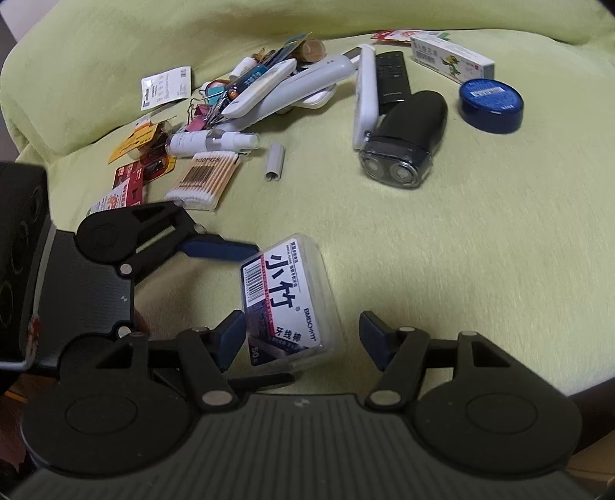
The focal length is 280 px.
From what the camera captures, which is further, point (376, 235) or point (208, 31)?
point (208, 31)

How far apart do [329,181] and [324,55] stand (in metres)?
0.320

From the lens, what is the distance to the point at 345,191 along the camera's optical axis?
0.753 ft

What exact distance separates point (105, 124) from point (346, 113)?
0.619m

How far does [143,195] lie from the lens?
1.038ft

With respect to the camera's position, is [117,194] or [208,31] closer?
[117,194]

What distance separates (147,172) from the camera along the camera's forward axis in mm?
322

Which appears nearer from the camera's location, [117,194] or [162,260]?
[162,260]

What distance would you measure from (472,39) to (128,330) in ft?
1.892

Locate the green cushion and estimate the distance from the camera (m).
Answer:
(441, 250), 0.173 m

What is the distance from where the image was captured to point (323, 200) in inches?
9.31

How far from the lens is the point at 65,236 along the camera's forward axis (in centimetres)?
12.6

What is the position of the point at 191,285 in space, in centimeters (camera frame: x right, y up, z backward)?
(-9.2, -3.3, -23.2)

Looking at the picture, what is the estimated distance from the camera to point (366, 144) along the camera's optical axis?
0.204 m

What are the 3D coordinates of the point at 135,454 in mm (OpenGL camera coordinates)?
(-29, -37, -34)

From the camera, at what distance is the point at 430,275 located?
0.168 m

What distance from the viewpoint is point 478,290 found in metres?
0.151

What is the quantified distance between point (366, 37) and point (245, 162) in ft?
1.170
